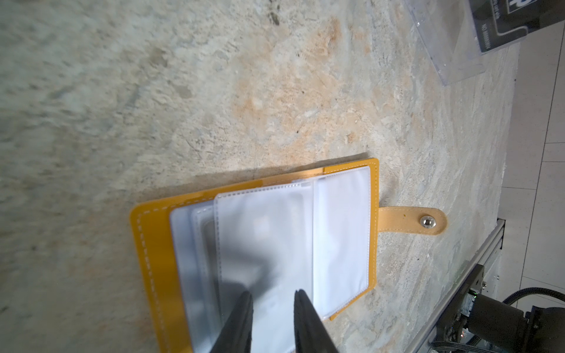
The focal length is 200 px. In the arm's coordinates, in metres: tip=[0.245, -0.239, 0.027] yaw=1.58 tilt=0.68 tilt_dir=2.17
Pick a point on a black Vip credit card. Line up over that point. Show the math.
Black Vip credit card: at (505, 20)
Going straight down, the gripper lands at: (262, 285)
Offset right in the picture ≈ 0.229 m
Offset up in the picture ≈ 0.178 m
Picture right, in the arm's axes = (cos(yaw), sin(yaw)) = (cos(1.58), sin(1.58)) = (-0.009, 1.000)
Picture up, in the arm's axes = (-sin(yaw), cos(yaw)) = (-1.000, -0.009)
Move = offset right × picture right + offset up × picture up = 0.229 × (-0.009, 1.000) + 0.178 × (-1.000, -0.009) = (-0.180, 0.227) m
New position = tip + move = (0.245, -0.239) + (-0.180, 0.227) = (0.065, -0.012) m
Distance to move = √((-0.180)² + 0.227²) = 0.290 m
Lined up before moving (within 0.02 m)? 0.290 ≥ 0.02, so no
